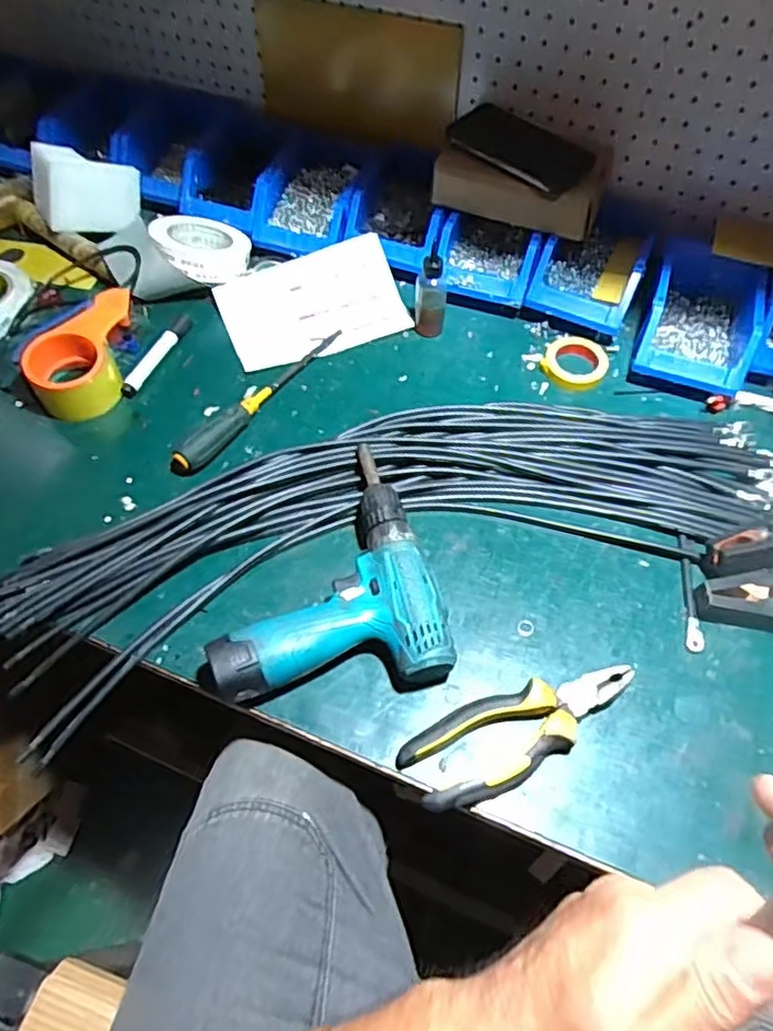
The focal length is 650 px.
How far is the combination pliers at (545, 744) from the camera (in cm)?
52.3
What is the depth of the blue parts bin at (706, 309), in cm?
74.0
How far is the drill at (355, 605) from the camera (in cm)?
57.6
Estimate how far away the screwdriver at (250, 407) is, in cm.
70.5
